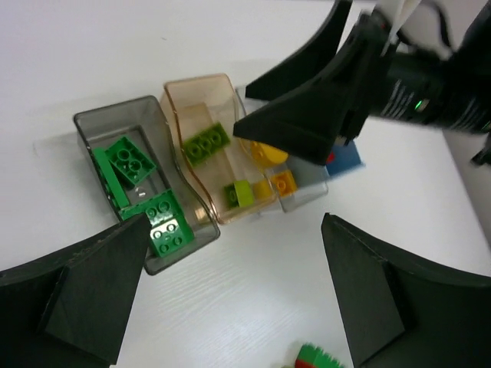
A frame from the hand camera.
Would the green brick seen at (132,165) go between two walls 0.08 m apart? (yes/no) Yes
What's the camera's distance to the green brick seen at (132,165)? 0.324 m
